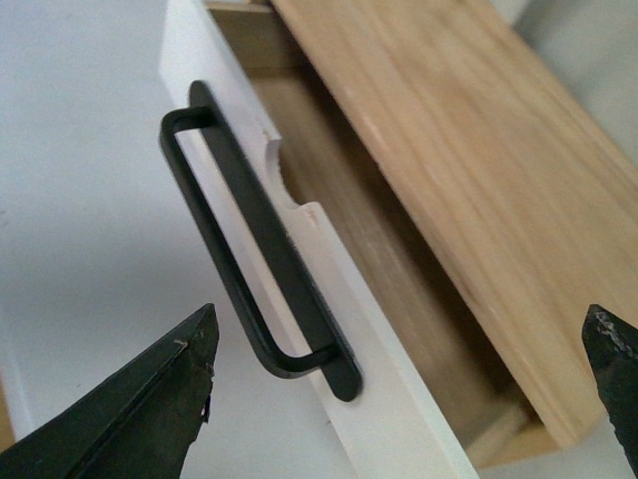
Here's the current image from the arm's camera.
> Measure how far the drawer located at [379, 391] is from the gripper's fingertips. Use millimeters. Tell me briefly.
Something like 115 mm.
